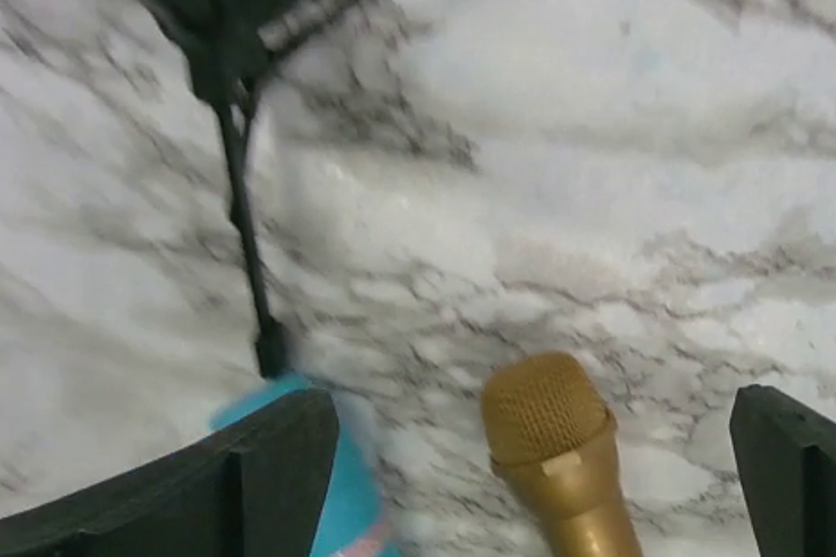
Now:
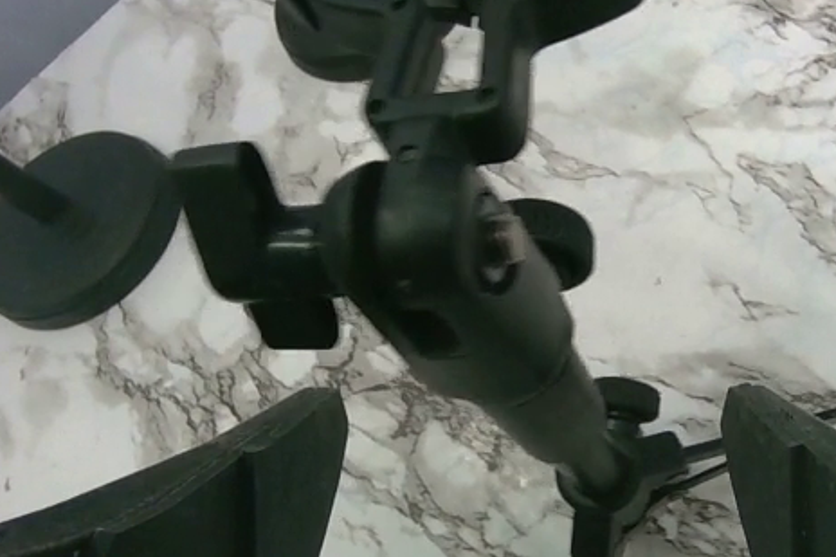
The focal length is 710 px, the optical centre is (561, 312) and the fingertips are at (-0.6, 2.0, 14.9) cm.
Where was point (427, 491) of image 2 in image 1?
[32, 24]
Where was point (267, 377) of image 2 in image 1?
out of view
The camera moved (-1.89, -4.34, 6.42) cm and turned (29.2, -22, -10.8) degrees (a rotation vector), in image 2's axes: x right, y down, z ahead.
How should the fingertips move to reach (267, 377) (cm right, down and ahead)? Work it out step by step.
In image 1: out of view, so can't triangulate
Estimated depth: about 30.1 cm
Right of the camera = (x - centre x) * depth / focal length = (267 - 561) * 30.1 / 710 = -12.5 cm
Down from the camera = (y - centre y) * depth / focal length = (377 - 312) * 30.1 / 710 = 2.8 cm
Offset = (right, down, depth) - fingertips = (-12.5, 2.8, 30.1) - (-0.6, 2.0, 14.9) = (-11.9, 0.8, 15.2) cm
Would closing now pinch that exact spot? no
